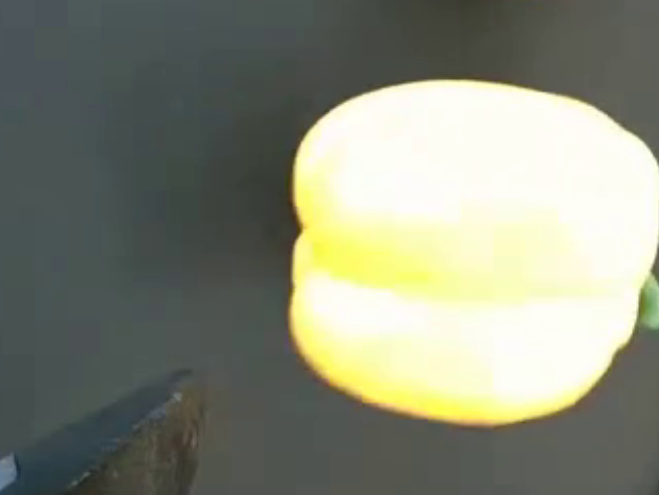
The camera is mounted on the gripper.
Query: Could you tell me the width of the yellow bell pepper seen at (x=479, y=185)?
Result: 7.0 centimeters
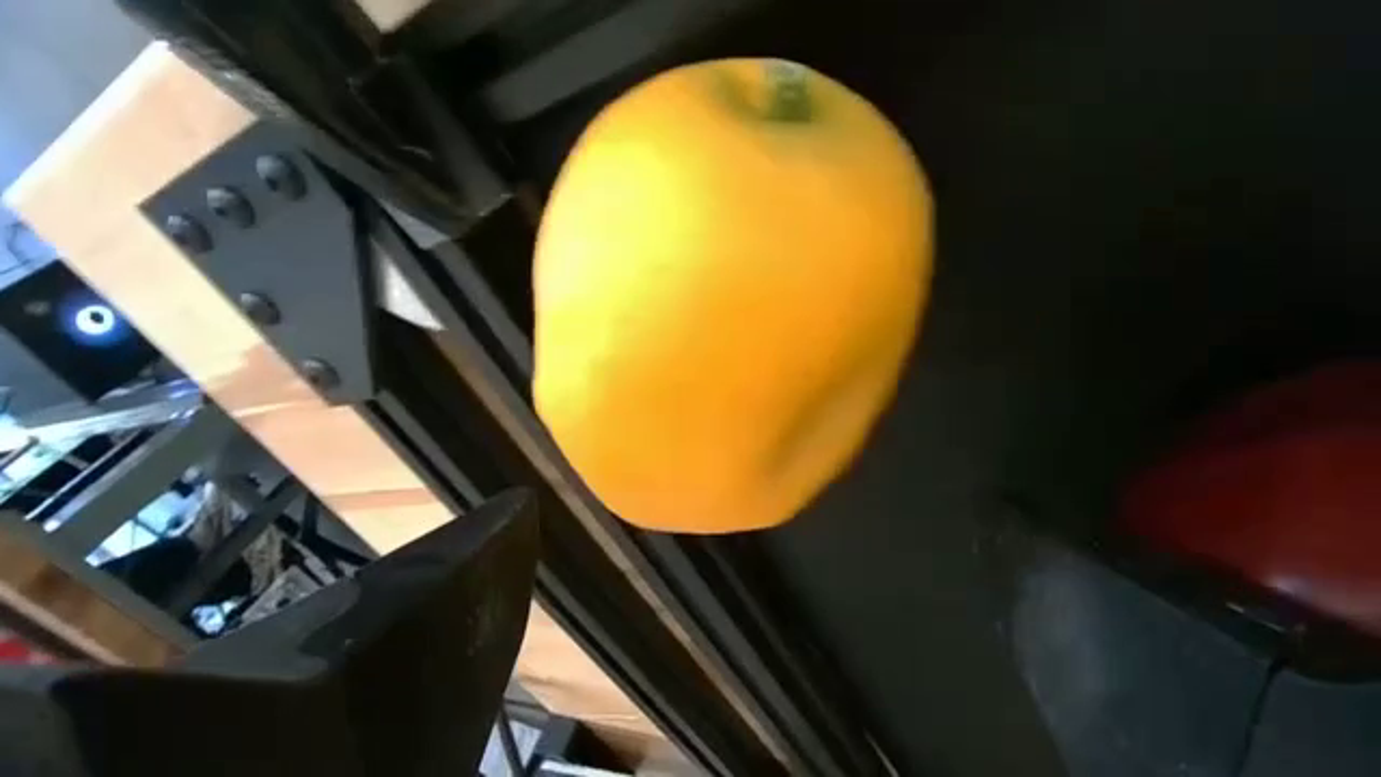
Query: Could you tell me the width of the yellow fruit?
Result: 4.6 centimeters
